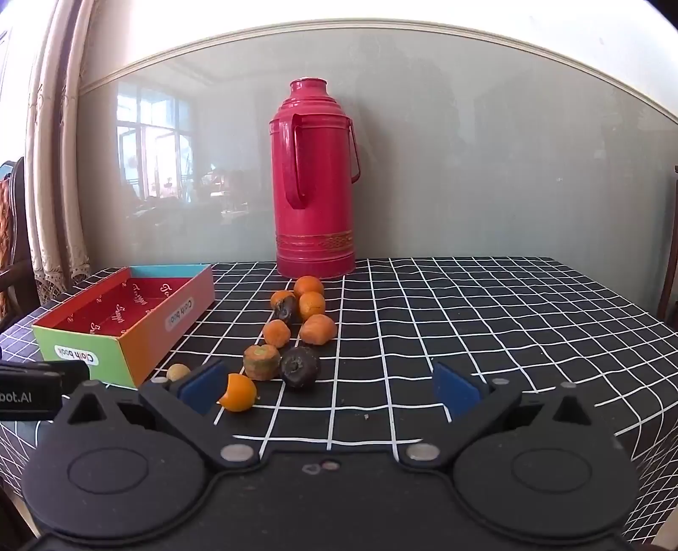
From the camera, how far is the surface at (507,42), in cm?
49.3
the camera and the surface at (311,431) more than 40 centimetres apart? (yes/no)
No
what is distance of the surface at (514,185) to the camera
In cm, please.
61.0
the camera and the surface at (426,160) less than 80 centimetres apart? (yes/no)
Yes
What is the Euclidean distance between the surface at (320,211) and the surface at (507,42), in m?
0.637
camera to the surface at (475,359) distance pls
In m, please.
0.292
